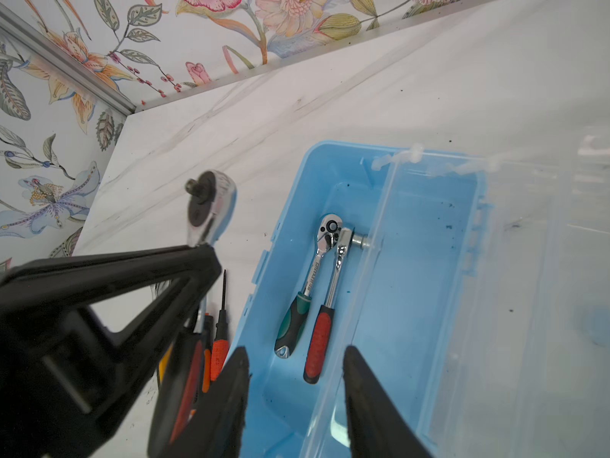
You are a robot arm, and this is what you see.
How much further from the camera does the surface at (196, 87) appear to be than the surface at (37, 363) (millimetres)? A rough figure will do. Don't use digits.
Four hundred eighty-one millimetres.
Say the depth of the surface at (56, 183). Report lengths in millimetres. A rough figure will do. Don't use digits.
Five hundred forty-nine millimetres.
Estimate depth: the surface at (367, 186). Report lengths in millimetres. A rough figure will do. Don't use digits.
Two hundred ninety-eight millimetres.
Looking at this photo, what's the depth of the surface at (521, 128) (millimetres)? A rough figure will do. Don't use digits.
Two hundred fifty-five millimetres.
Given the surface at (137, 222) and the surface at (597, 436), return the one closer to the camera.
The surface at (597, 436).
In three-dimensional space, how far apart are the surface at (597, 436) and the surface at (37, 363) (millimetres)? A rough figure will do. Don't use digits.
Three hundred eleven millimetres.
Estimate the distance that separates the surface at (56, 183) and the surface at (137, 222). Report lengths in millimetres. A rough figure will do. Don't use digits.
Two hundred seventy-two millimetres.
